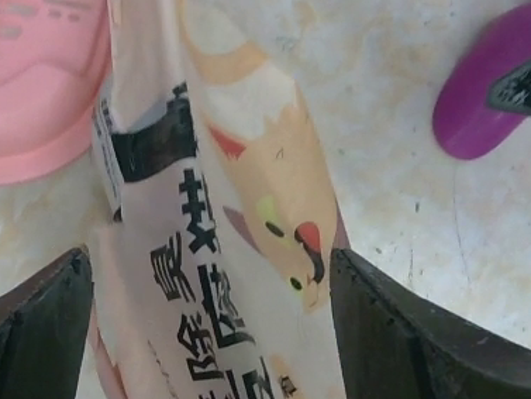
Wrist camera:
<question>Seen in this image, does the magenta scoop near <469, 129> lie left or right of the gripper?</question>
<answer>right</answer>
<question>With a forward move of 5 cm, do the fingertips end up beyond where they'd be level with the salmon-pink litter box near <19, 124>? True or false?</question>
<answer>false</answer>
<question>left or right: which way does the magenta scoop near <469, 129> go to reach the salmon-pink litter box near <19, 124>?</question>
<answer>left</answer>
